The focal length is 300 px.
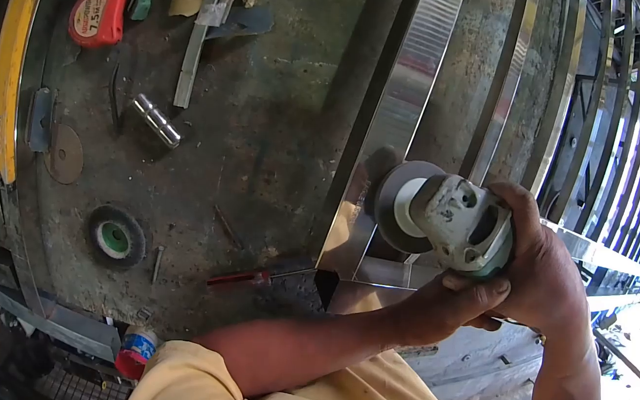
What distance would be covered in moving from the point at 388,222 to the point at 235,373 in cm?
21.5

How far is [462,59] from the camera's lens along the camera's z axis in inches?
14.00

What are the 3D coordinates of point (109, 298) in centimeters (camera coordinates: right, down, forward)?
(-34.7, 16.4, 38.5)

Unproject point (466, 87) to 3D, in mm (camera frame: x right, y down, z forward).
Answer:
(207, -159, 371)

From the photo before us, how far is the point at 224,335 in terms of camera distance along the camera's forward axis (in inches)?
10.89

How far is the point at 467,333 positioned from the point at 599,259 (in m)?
1.11

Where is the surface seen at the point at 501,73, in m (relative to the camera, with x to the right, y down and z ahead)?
(0.229, -0.160, 0.307)

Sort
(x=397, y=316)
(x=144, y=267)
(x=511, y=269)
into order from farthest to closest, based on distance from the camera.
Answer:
(x=144, y=267), (x=397, y=316), (x=511, y=269)

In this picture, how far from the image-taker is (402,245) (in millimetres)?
298

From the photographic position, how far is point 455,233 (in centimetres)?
22.9

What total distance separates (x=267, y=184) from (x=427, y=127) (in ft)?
0.74

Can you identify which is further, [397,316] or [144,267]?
[144,267]

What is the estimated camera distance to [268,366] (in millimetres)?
258

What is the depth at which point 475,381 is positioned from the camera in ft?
6.62

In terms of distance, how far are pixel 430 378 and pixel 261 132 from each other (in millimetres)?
2100

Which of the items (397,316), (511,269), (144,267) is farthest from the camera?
(144,267)

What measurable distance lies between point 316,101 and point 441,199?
0.20 metres

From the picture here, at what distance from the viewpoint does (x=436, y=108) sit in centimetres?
37.5

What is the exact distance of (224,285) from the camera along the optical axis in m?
0.41

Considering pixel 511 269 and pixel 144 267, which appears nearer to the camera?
pixel 511 269

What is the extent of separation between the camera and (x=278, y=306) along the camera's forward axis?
44.0 centimetres

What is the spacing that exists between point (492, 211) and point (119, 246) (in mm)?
456
